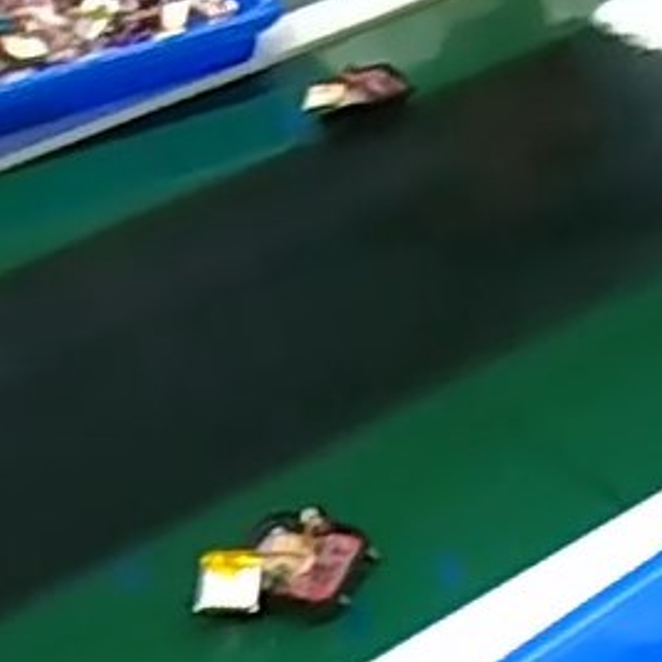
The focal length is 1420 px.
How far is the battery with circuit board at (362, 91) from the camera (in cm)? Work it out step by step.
Opposite edges: (301, 105), (409, 85)
Physical span ≈ 5.6 cm
Span in the image = √((409 - 301)² + (105 - 85)²) = 110 px
Depth = focal length · physical span / span in the image = 1420 · 5.6 / 110 = 72.3 cm
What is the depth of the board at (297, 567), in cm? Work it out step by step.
Opposite edges: (198, 561), (378, 558)
Physical span ≈ 6.0 cm
Span in the image = √((378 - 198)² + (561 - 558)²) = 180 px
Depth = focal length · physical span / span in the image = 1420 · 6.0 / 180 = 47.3 cm
